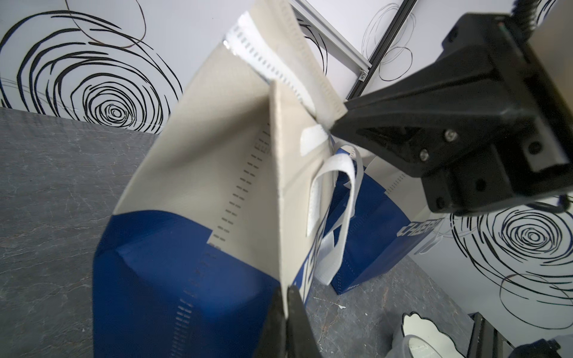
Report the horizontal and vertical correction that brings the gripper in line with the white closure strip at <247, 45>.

1.3 cm to the left; 9.6 cm up

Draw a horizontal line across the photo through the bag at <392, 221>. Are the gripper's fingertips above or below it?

Below

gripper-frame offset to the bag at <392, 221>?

17.3 cm to the right; 11.1 cm down; 19.5 cm forward

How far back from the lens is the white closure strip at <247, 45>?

About 7.0 cm

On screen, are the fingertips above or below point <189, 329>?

Above

